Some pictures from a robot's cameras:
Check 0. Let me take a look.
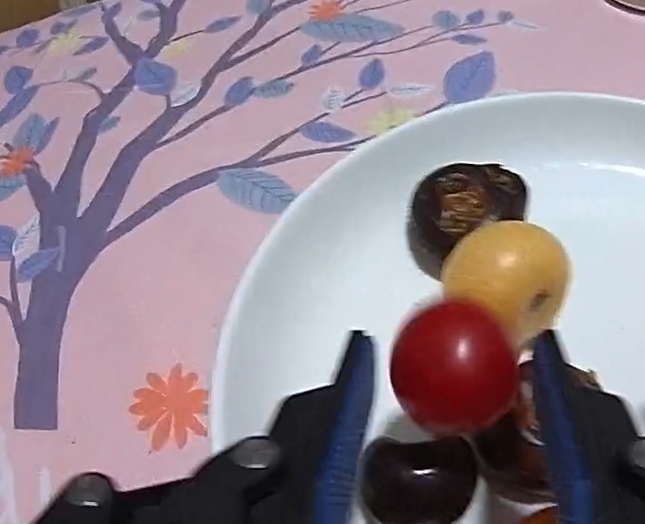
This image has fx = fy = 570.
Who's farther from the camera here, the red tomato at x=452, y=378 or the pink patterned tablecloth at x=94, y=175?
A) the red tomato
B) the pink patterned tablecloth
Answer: B)
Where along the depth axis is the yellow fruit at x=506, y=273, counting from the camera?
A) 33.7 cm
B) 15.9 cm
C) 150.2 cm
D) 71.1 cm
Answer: B)
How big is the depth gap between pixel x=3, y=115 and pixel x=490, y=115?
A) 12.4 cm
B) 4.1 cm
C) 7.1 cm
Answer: A)
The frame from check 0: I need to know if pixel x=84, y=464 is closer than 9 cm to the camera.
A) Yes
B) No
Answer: B)
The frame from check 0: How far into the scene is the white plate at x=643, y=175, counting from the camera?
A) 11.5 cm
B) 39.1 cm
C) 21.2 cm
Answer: C)
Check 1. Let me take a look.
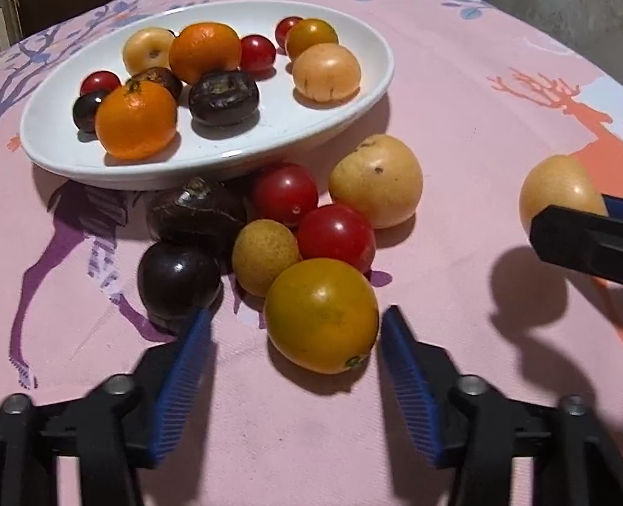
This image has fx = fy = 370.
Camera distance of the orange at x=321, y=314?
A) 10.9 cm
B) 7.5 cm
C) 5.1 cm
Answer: A)
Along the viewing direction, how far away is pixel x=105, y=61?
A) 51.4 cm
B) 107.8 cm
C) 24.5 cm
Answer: C)
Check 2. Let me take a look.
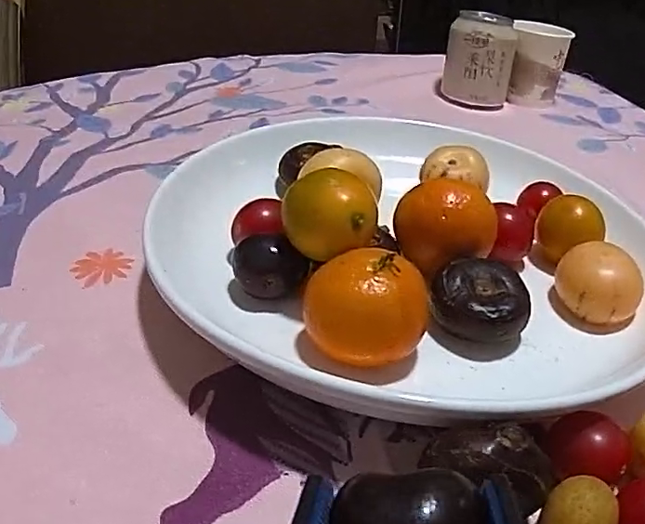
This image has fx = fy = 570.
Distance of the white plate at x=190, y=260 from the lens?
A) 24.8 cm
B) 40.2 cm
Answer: A)
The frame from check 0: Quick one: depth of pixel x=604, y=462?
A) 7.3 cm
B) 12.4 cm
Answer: A)
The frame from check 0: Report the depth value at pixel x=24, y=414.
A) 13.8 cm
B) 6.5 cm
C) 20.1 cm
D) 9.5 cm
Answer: C)
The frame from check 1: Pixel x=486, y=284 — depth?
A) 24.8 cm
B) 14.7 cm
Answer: B)
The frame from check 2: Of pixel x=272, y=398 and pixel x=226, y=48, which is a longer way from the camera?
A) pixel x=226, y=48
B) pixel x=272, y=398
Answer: A)
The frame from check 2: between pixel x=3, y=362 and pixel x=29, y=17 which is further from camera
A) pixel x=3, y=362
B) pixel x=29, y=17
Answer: B)
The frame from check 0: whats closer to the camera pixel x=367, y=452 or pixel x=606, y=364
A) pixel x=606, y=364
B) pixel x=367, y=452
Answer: B)
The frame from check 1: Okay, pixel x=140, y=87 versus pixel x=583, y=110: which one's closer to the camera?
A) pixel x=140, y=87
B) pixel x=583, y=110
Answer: A)
